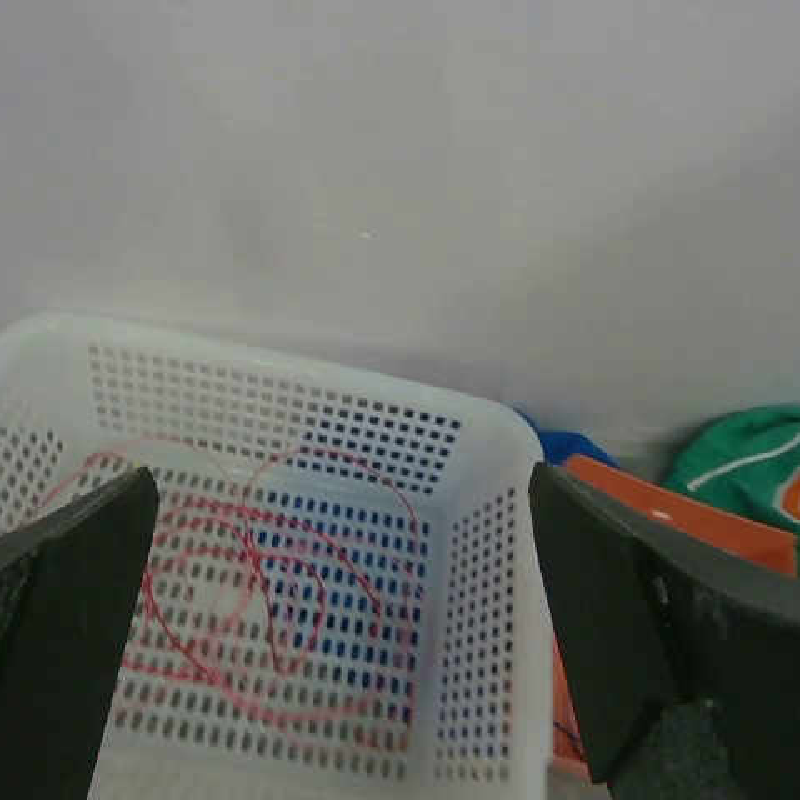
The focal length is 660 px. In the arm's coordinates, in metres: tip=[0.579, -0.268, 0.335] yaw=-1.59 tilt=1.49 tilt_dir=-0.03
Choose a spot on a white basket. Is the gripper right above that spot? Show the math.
White basket: at (430, 707)
Where the gripper would land: (250, 715)
Offset right in the picture ≈ 0.110 m
Offset up in the picture ≈ 0.006 m
Picture right, in the arm's axes = (cos(yaw), sin(yaw)) = (cos(-1.59), sin(-1.59)) = (-0.019, -1.000)
Picture up, in the arm's axes = (-sin(yaw), cos(yaw)) = (1.000, -0.019)
Move = offset right × picture right + offset up × picture up = 0.110 × (-0.019, -1.000) + 0.006 × (1.000, -0.019) = (0.004, -0.110) m
New position = tip + move = (0.579, -0.268) + (0.004, -0.110) = (0.583, -0.378) m
Distance to move = √(0.004² + (-0.110)²) = 0.110 m
Lined up (within 0.02 m)? 0.110 ≥ 0.02, so no
